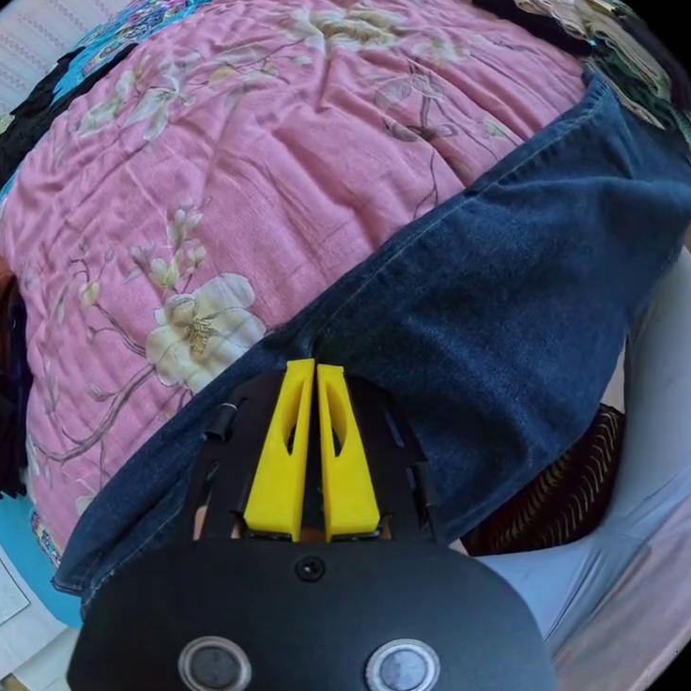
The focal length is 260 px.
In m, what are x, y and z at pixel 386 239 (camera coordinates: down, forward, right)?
(-0.089, 0.215, 0.035)

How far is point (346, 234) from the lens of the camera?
214 millimetres

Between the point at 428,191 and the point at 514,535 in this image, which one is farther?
the point at 514,535

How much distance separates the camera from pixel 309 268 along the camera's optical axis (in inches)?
8.27

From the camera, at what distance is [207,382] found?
0.20 meters

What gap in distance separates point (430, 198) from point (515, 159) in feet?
0.41

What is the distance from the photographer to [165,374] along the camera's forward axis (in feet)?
0.67

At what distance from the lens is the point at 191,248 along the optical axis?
20.9 centimetres

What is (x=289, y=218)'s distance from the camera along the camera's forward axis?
21.1 cm

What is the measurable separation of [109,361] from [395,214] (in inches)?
12.24

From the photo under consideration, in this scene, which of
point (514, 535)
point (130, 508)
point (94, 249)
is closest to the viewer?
point (130, 508)

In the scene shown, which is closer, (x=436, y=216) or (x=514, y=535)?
(x=436, y=216)

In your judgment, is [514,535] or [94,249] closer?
[94,249]

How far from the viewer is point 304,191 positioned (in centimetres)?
21.4

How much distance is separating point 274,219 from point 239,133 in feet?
0.44

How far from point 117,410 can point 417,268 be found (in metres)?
0.31

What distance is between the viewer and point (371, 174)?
21.8 centimetres

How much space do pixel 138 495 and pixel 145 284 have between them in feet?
0.65

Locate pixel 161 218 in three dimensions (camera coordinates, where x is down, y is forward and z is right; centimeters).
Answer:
(-13.5, 21.4, -18.4)

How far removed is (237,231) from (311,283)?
3.27 inches

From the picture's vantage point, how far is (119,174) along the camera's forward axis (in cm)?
21.9

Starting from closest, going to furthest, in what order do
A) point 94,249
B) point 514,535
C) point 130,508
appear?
point 130,508 → point 94,249 → point 514,535

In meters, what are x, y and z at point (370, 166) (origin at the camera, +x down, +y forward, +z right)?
(-0.168, 0.218, 0.026)
